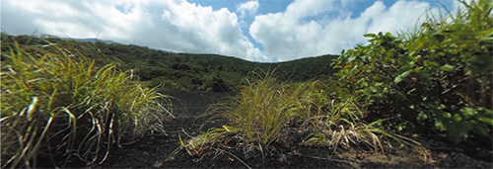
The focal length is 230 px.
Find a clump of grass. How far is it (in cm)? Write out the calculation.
Position in the image: (290, 115)
Edges: (181, 142), (381, 121)
Apparent size = sqrt((381 - 181)^2 + (142 - 121)^2) = 201 px
Real size: about 110.0 cm
Depth = focal length * real size / apparent size = 230 * 110.0 / 201 = 125.9 cm
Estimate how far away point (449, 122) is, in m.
0.850
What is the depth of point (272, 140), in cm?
113.4
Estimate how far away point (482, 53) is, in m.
0.793
